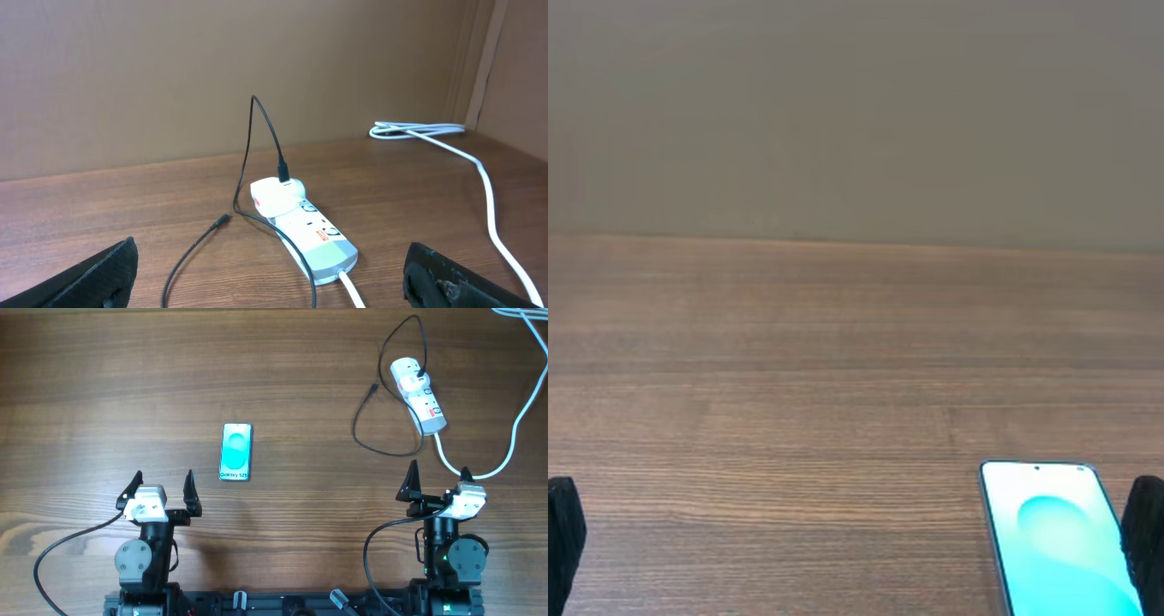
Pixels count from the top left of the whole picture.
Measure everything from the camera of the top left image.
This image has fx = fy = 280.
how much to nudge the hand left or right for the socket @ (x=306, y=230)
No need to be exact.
Something like 41 mm right.
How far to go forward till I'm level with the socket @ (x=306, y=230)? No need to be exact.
Around 199 mm forward.
